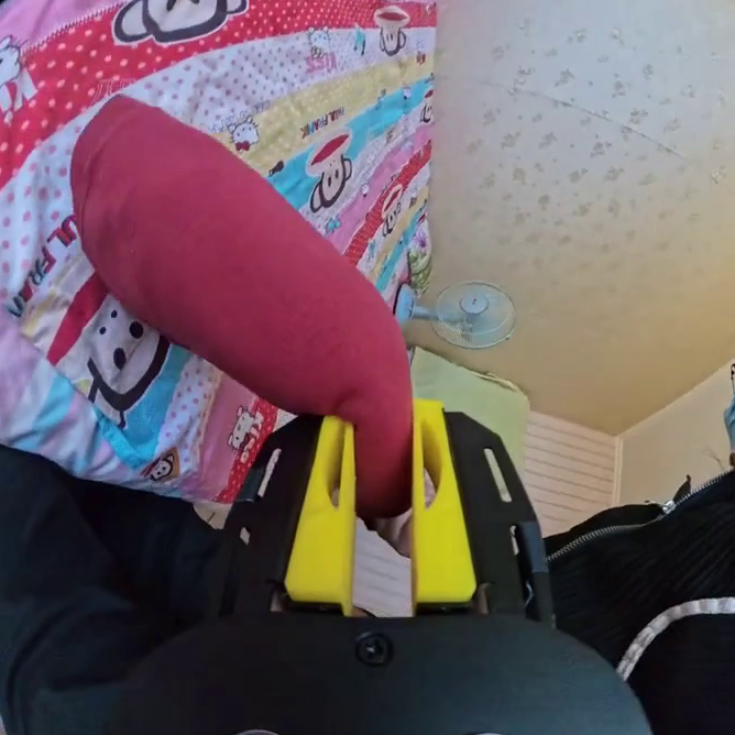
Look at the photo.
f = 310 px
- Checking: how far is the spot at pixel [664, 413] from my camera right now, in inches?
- approximately 83.1 inches
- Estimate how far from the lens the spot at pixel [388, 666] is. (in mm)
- approximately 37 millimetres
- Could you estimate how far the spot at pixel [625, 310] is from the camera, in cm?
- approximately 166.3 centimetres
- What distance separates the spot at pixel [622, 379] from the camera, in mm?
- approximately 2150 millimetres
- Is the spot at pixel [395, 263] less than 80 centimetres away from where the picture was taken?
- no
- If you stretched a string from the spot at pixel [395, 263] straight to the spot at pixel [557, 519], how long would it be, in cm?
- approximately 295.4 centimetres
